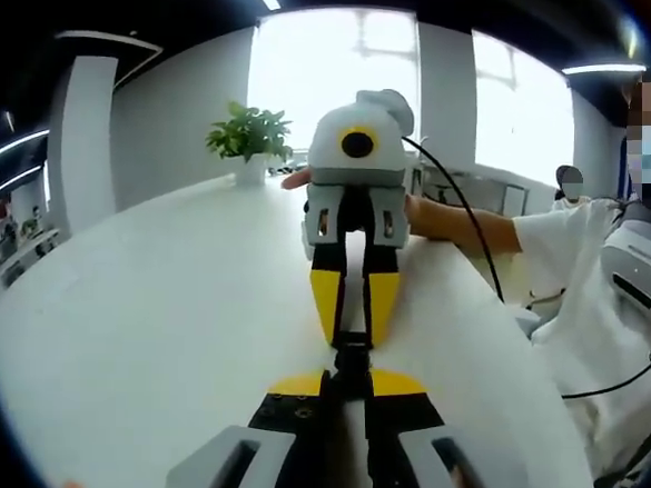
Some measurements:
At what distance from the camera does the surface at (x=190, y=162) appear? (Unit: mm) ~2201 millimeters.
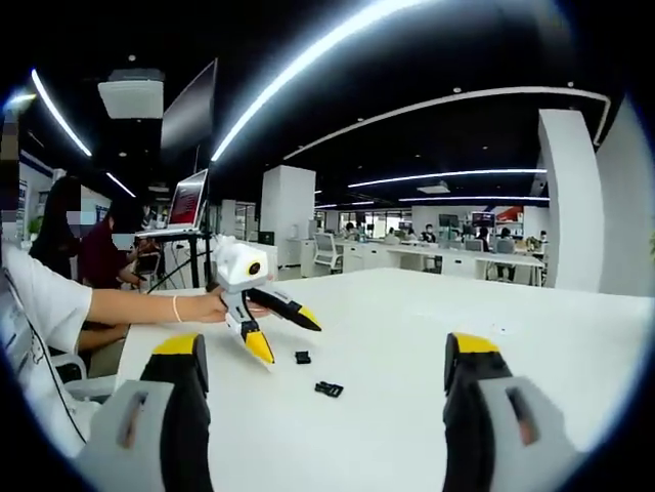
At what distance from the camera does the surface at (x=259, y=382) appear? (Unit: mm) ~216 millimeters.
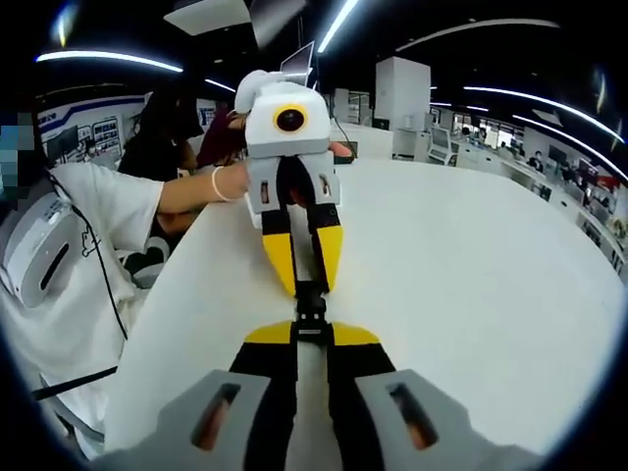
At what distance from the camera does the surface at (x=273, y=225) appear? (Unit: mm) ~163 millimeters.
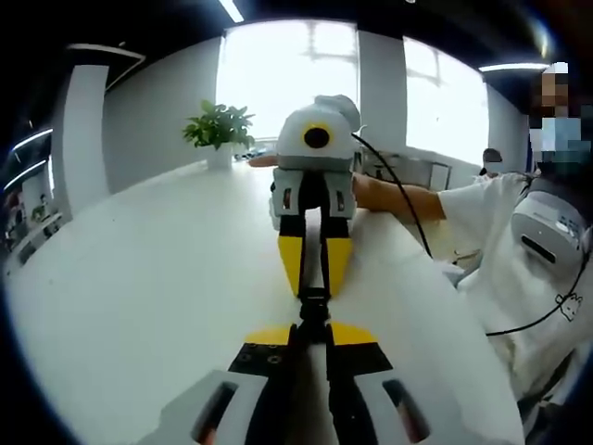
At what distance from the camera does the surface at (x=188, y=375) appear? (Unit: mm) ~86 millimeters.
